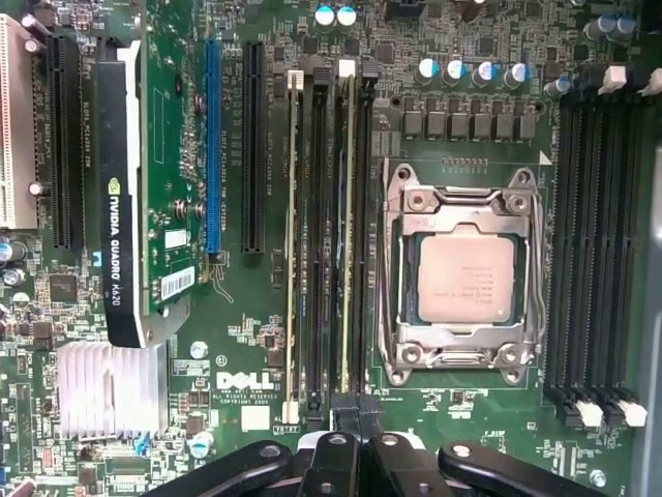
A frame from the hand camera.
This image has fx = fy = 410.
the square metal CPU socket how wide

roughly 1.7 inches

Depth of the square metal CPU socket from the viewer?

roughly 7.3 inches

